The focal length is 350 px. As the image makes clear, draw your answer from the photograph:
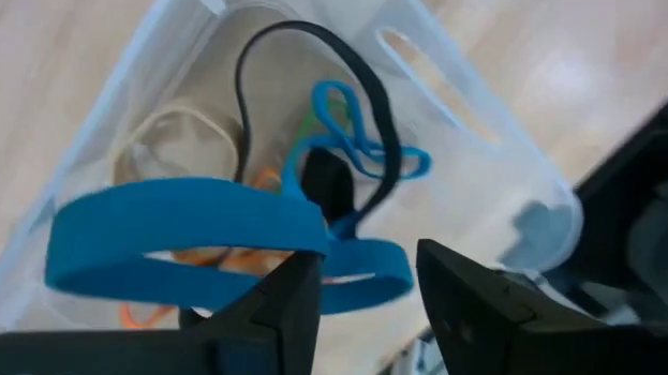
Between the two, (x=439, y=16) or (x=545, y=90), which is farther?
(x=545, y=90)

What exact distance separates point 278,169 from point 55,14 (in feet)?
0.305

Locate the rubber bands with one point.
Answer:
[310,154]

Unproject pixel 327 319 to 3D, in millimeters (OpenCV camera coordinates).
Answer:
(-4, 84, 219)

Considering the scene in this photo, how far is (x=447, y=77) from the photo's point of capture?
0.535 feet

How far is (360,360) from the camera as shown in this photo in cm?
24.9

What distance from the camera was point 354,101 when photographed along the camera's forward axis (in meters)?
0.149

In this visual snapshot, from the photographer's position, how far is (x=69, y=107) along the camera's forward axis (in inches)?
4.86

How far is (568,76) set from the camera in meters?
0.184

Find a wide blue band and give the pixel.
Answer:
(182, 225)

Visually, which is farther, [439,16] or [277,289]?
[439,16]

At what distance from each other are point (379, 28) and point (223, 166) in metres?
0.088

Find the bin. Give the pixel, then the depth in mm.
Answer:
[504,164], 200 mm

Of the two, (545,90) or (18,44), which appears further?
(545,90)

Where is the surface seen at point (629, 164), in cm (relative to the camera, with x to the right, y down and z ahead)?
(20.3, -1.6, 23.5)

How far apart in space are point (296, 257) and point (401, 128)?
101 mm

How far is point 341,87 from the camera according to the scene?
0.147 metres

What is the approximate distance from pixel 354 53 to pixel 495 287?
10.7 centimetres

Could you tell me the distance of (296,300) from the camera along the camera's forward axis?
69mm

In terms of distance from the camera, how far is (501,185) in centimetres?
20.7
